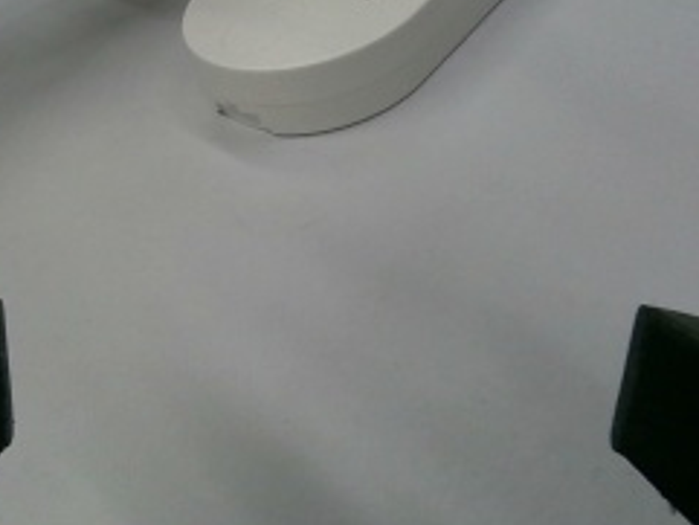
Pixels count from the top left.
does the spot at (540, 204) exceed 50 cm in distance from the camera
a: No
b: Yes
a: No

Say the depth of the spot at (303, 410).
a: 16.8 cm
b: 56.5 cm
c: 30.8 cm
a: 16.8 cm

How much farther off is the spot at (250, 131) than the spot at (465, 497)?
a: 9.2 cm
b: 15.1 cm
a: 9.2 cm

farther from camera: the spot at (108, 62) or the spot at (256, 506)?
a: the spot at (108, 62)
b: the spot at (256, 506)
a: the spot at (108, 62)

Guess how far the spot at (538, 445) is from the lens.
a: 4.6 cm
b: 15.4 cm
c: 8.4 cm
b: 15.4 cm

